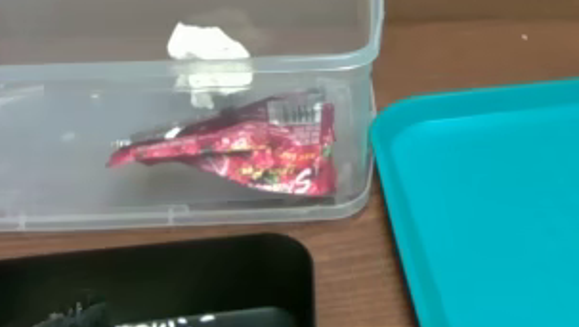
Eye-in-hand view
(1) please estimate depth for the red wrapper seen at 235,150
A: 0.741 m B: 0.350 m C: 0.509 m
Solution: B
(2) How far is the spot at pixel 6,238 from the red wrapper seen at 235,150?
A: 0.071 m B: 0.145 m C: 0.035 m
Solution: B
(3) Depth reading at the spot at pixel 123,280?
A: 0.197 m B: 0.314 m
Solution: B
